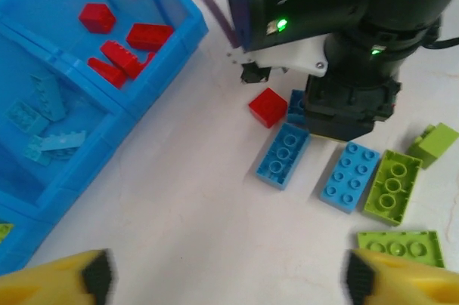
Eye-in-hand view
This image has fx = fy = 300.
Which side of the green brick seen at (389, 198), left or right from the camera's view, is farther from the blue brick seen at (279, 162) for a hand to reach in?
Right
If the photo is cropped starting at the upper edge, would the blue brick seen at (279, 162) be removed before the red lego seen at (269, 106)?
No
Seen from the camera, does reaching the blue brick seen at (279, 162) from its left put the hand between the green brick seen at (389, 198) and the blue brick seen at (279, 162)?
No
